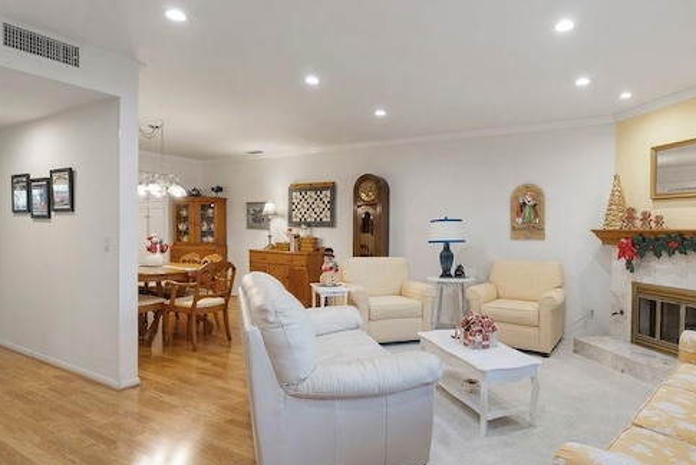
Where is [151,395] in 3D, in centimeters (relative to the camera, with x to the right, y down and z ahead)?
(-142, 119, 328)

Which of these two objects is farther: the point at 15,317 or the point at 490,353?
the point at 15,317

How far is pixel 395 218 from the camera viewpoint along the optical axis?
6.01m

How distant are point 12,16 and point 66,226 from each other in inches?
65.4

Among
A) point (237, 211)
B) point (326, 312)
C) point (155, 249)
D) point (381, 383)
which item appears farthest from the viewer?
point (237, 211)

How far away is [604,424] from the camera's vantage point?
2.57 m

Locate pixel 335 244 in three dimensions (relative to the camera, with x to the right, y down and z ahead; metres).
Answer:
(-0.17, 0.19, 6.65)

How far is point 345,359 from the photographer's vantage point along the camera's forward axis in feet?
8.37

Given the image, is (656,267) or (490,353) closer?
(490,353)

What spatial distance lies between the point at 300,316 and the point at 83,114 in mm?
2870

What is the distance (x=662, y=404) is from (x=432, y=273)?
3.97 m

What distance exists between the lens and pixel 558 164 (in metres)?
4.77

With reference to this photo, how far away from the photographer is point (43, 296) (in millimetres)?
4118

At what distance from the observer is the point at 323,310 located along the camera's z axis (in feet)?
11.1

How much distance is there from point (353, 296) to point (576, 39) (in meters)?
3.00

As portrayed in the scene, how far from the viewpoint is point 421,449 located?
2068mm

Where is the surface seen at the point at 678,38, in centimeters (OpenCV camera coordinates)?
(218, -128, 263)

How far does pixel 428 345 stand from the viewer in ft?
10.6

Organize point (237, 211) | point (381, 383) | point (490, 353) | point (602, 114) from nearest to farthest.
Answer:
point (381, 383) → point (490, 353) → point (602, 114) → point (237, 211)

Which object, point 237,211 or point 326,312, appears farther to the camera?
point 237,211

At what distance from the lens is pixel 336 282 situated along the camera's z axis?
4.88m

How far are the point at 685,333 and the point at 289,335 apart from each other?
2293mm

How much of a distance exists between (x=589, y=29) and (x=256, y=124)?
3816 millimetres
